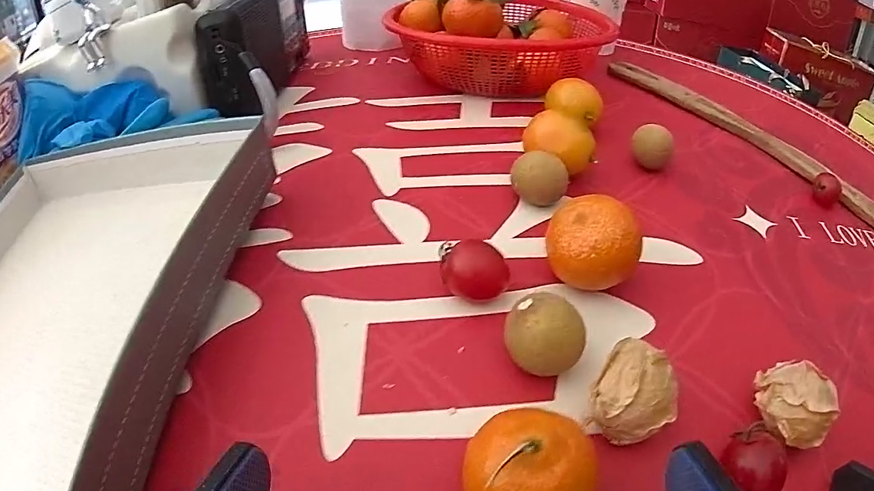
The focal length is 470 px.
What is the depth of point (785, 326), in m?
0.17
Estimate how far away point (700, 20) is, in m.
1.07
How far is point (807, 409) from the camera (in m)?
0.12
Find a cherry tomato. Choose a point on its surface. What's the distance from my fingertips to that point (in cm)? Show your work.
Where the fingertips would meet: at (464, 435), depth ≈ 13.1 cm
Cherry tomato: at (475, 271), depth ≈ 16.3 cm
Forward = object depth - fingertip depth = 16.3 - 13.1 = 3.2 cm
Right of the fingertips ≈ 0.4 cm
Down from the fingertips ≈ -4.9 cm
Distance = √(forward² + right² + down²) = √(3.2² + 0.4² + (-4.9)²) = 5.9 cm
